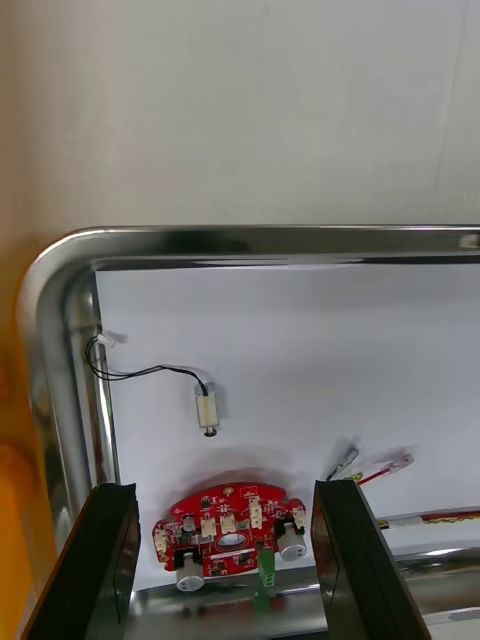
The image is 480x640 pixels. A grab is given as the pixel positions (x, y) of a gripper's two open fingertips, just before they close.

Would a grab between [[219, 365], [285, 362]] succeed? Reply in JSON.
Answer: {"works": false, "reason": "misses"}

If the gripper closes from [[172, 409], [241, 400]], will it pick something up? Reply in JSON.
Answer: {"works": true}

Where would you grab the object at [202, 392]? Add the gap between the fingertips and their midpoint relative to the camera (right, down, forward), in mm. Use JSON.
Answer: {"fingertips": [[177, 407], [236, 401]], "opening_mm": 32, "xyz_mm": [-12, 51, 212]}

